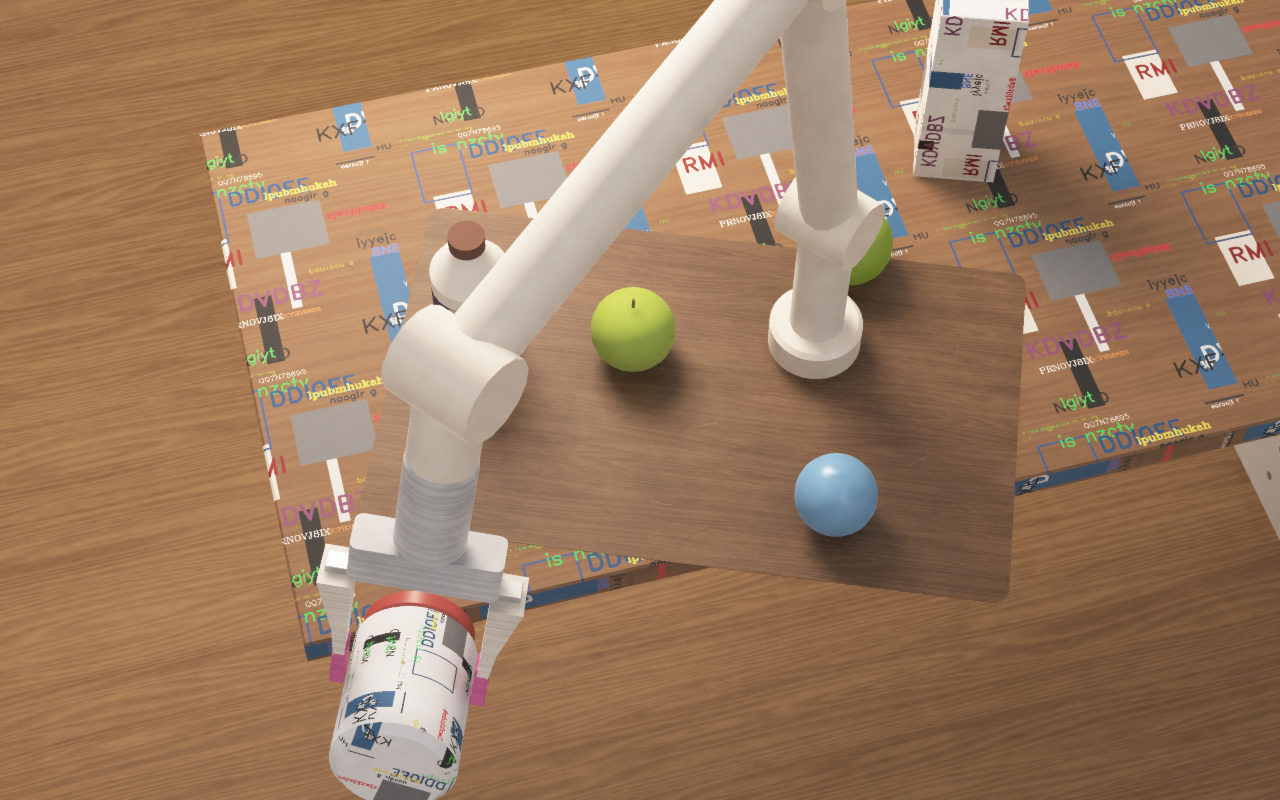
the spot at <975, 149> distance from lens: 1.9 metres
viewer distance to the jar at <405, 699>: 1.5 metres
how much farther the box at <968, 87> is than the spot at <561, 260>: 0.6 metres
